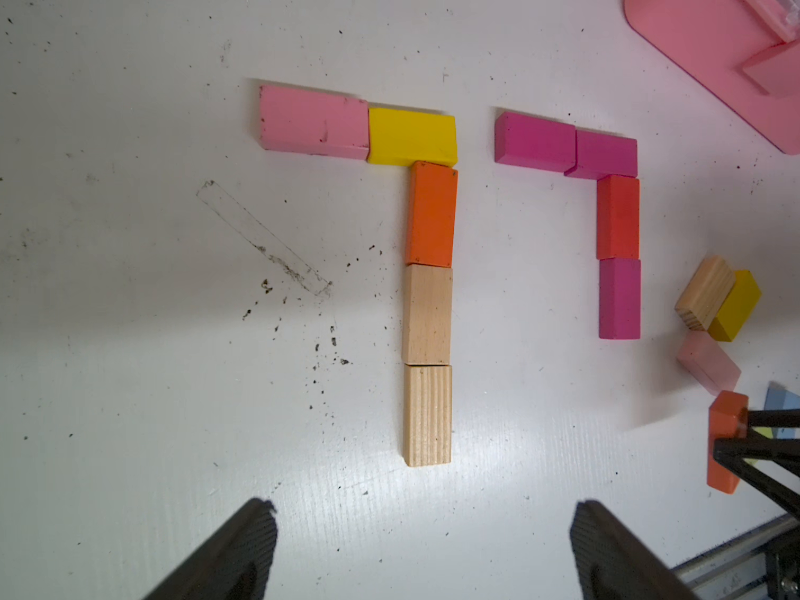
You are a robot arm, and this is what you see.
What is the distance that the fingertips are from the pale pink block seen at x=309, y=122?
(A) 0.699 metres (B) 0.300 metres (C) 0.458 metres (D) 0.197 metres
(D)
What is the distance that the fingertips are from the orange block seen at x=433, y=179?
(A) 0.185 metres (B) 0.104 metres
(A)
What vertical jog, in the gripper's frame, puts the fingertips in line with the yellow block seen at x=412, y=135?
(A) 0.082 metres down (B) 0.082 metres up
(B)
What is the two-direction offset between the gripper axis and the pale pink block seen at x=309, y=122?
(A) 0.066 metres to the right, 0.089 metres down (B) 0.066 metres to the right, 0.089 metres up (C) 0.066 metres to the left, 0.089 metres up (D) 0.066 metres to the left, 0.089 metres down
(C)
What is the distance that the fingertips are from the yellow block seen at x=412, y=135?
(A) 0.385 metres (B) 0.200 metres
(B)
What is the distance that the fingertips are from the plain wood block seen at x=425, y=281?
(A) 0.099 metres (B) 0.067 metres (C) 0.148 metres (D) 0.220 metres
(C)
